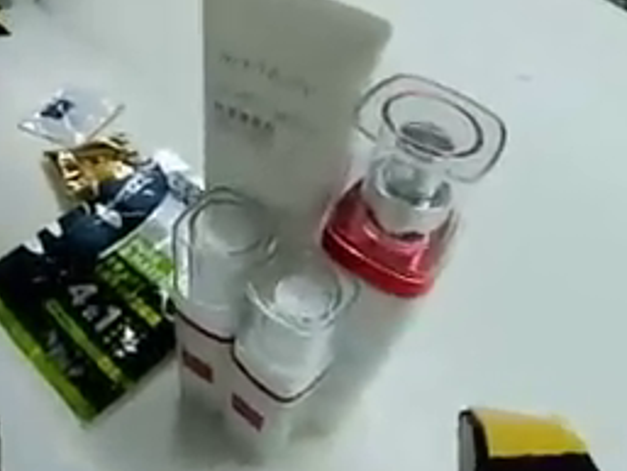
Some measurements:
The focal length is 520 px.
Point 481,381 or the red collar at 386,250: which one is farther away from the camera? That's point 481,381.
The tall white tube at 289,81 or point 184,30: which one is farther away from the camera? That's point 184,30.
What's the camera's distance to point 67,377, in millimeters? Around 226 millimeters.
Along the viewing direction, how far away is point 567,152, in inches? Somewhere near 16.9 inches.
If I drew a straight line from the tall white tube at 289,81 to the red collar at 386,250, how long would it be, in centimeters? It comes to 5.5 centimeters.
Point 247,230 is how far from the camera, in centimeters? The camera is 15.5 centimeters from point 247,230.
